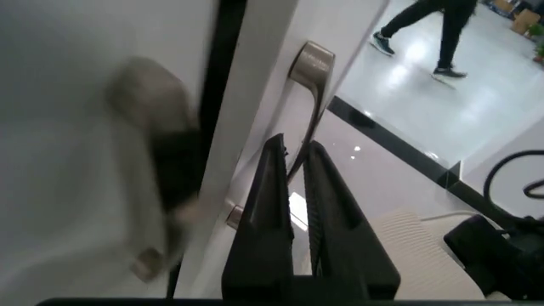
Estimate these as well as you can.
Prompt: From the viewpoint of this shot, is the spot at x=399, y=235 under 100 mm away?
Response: no

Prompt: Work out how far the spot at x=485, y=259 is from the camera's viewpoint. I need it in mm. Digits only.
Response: 232

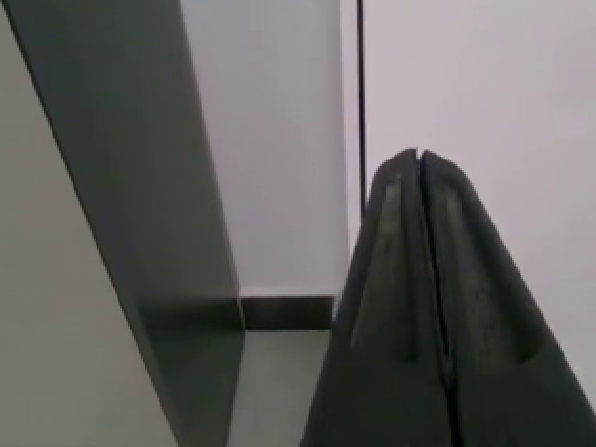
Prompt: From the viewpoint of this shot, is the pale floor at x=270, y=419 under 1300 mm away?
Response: yes

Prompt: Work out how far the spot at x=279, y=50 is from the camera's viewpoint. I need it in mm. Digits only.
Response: 584

